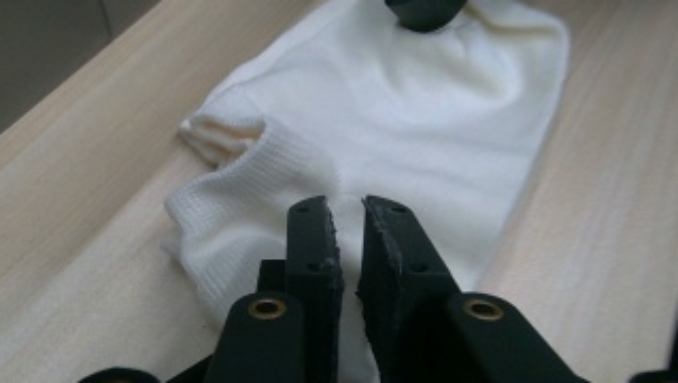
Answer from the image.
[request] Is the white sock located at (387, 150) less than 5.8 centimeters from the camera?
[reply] No.
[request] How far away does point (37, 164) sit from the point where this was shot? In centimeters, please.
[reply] 13.1 centimeters.
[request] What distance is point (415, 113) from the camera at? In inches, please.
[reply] 5.8 inches.
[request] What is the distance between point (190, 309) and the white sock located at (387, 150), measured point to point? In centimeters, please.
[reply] 6.8 centimeters.
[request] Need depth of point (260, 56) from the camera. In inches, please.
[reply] 6.1 inches.
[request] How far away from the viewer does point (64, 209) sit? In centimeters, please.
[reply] 12.6 centimeters.
